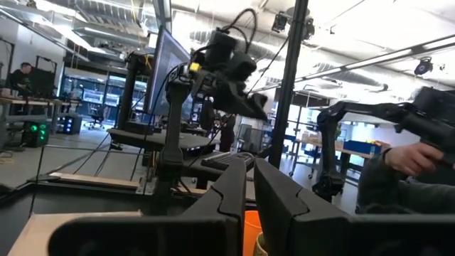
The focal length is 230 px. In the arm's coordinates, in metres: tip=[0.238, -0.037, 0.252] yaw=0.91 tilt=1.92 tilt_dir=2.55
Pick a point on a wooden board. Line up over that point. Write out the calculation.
Wooden board: pixel (30, 244)
Going straight down, the gripper lands: below the picture
Gap right in the picture ≈ -0.296 m
Gap up in the picture ≈ 0.256 m
Picture right, in the arm's axes = (cos(yaw), sin(yaw)) = (cos(0.91), sin(0.91)) = (0.614, 0.790)
Picture up, in the arm's axes = (-sin(yaw), cos(yaw)) = (-0.790, 0.614)
Move = gap right × picture right + gap up × picture up = -0.296 × (0.614, 0.790) + 0.256 × (-0.790, 0.614) = (-0.384, -0.077) m
New position = tip + move = (0.238, -0.037) + (-0.384, -0.077) = (-0.146, -0.114) m
Length of the move = √((-0.384)² + (-0.077)²) = 0.392 m
Already lined up (within 0.02 m)? 0.392 ≥ 0.02, so no
